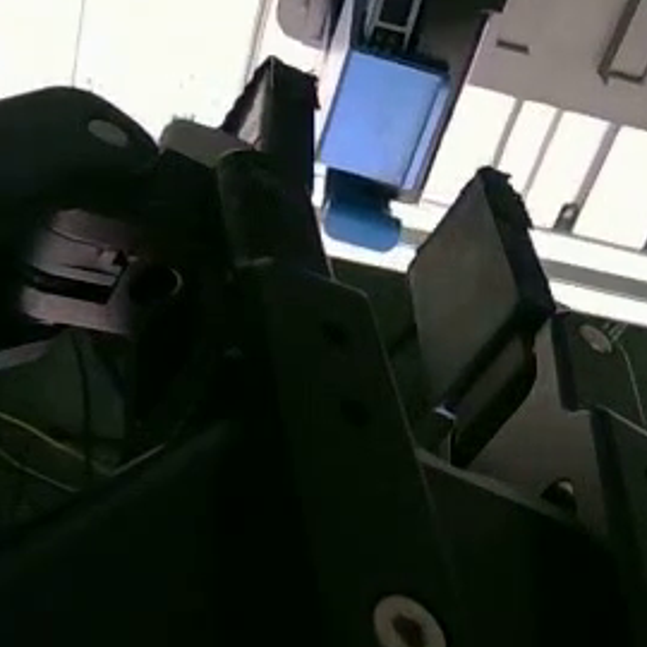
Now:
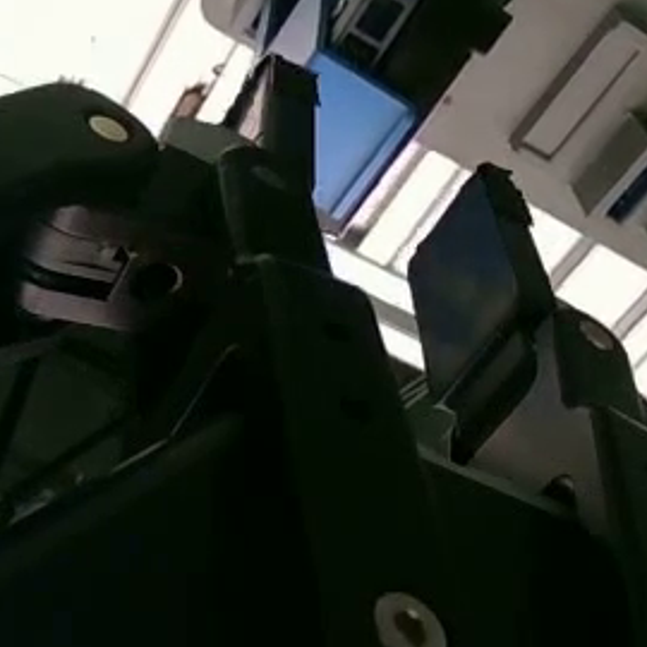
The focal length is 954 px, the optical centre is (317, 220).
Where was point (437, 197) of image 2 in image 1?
[543, 142]
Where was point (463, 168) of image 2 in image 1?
[558, 111]
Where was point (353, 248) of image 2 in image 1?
hidden
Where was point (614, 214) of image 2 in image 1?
out of view
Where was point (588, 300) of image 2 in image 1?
out of view
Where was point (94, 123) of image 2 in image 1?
on the gripper
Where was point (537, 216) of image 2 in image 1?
out of view
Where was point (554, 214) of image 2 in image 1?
out of view
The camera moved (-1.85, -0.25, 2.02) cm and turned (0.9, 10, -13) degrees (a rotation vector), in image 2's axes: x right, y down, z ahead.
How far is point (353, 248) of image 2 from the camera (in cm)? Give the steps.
Match in image 1: hidden, so can't triangulate
Depth by eye ≈ 37.6 cm
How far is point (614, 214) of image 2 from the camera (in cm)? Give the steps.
Match in image 1: out of view, so can't triangulate
Depth by eye ≈ 32.9 cm
